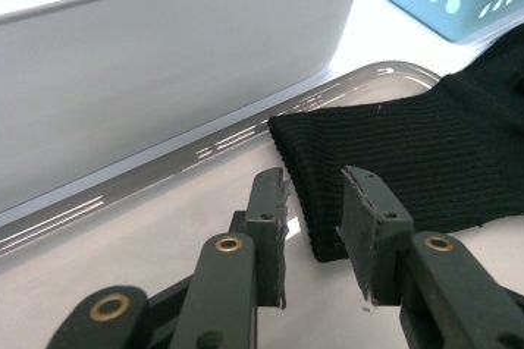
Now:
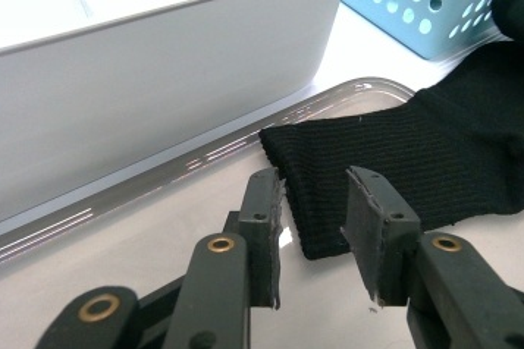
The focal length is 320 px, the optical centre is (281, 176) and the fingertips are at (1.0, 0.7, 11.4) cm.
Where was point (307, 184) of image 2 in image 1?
[319, 178]
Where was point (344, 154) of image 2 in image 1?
[360, 146]
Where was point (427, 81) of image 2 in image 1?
[455, 65]
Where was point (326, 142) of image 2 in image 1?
[341, 133]
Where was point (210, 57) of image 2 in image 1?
[218, 37]
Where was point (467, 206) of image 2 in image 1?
[496, 205]
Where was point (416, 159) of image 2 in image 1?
[440, 152]
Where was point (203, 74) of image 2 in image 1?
[210, 55]
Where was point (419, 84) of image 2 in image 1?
[445, 69]
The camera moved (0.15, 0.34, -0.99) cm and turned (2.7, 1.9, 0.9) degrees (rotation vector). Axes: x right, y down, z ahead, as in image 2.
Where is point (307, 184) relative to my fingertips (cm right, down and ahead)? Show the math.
Match in image 1: (319, 178)
Lens distortion: small
Corrected for the turn = (319, 178) rotated by (-2.7, -1.9, -0.9) degrees = (308, 193)
Shift in y = 193 - 184 = 9 px, too small to triangulate
Depth by eye ~ 14.4 cm
Right of the camera = (x - centre x) * depth / focal length = (307 - 281) * 14.4 / 320 = 1.2 cm
Down from the camera = (y - centre y) * depth / focal length = (184 - 176) * 14.4 / 320 = 0.4 cm
From the fingertips = (right, down, depth) - fingertips = (1.2, 0.4, 14.4) - (1.0, 0.7, 11.4) = (0.2, -0.3, 3.0) cm
Between the fingers? no
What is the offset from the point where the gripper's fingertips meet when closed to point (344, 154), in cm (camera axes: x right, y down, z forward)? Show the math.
Match in image 1: (360, 146)
Lens distortion: small
Corrected for the turn = (360, 146) rotated by (-2.7, -1.9, -0.9) degrees = (348, 160)
Shift in y = 160 - 154 = 6 px, too small to triangulate
Depth by eye ~ 16.3 cm
Right of the camera = (x - centre x) * depth / focal length = (344 - 281) * 16.3 / 320 = 3.2 cm
Down from the camera = (y - centre y) * depth / focal length = (154 - 176) * 16.3 / 320 = -1.1 cm
From the fingertips = (right, down, depth) - fingertips = (3.2, -1.1, 16.3) - (1.0, 0.7, 11.4) = (2.2, -1.8, 4.9) cm
Between the fingers? no
